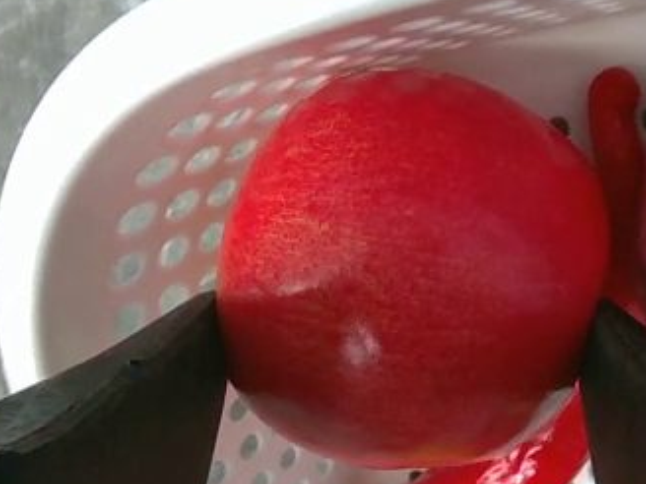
**I need to know if pixel (304, 394) is closer than 30 cm to the camera. Answer yes or no.**
yes

**I need to know if pixel (54, 34) is closer than 60 cm to the camera. Answer yes or no.**
yes

**I need to know if pixel (643, 309) is closer than 6 cm to the camera. Answer yes or no.**
no

**I need to know if pixel (524, 300) is closer than 6.1 cm to the camera. Answer yes or no.**
no

**I need to know if pixel (564, 209) is closer than 20 cm to the camera. Answer yes or no.**
yes

**I need to know if pixel (81, 12) is closer than 9.2 cm to the camera. Answer yes or no.**
no

